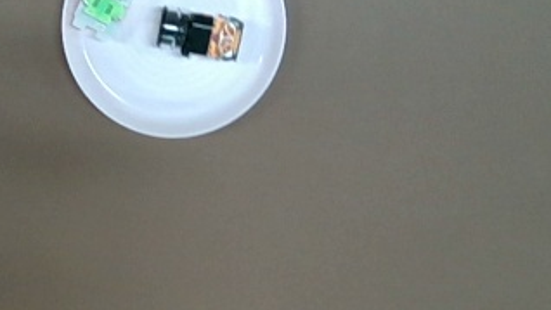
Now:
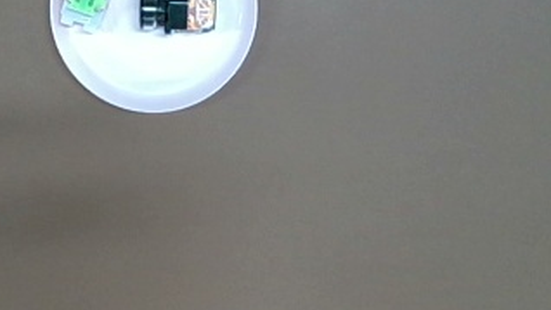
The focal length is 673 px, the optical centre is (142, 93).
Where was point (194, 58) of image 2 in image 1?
[211, 84]
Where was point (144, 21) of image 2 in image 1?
[162, 39]
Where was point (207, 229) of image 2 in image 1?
[189, 262]
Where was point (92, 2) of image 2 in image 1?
[110, 10]
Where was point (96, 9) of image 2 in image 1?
[113, 18]
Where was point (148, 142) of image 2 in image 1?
[143, 164]
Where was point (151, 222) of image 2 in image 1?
[132, 246]
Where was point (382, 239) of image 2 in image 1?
[366, 300]
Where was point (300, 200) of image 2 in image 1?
[291, 247]
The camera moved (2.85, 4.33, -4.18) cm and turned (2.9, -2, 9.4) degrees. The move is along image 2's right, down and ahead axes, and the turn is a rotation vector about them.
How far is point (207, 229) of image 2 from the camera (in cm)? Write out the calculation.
Match in image 1: (189, 262)
Lens distortion: small
Corrected for the turn = (189, 262) rotated by (-2.9, 2, -9.4) degrees = (244, 287)
Shift in y = 287 - 229 = 58 px
Pixels from centre = 287 - 93 = 194 px
Depth = (focal length * move down - pixels from centre * move ahead) / shift = (673 * 4.33 - 194 * (-4.18)) / 58 = (2914.09 - (-810.92)) / 58 = 3725.01 / 58 = 64.2 cm
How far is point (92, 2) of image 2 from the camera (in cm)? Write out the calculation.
Match in image 1: (110, 10)
Lens distortion: small
Corrected for the turn = (110, 10) rotated by (-2.9, 2, -9.4) degrees = (123, 49)
Shift in y = 49 - 2 = 47 px
Pixels from centre = 49 - 93 = -44 px
Depth = (focal length * move down - pixels from centre * move ahead) / shift = (673 * 4.33 - (-44) * (-4.18)) / 47 = (2914.09 - 183.92) / 47 = 2730.17 / 47 = 58.1 cm
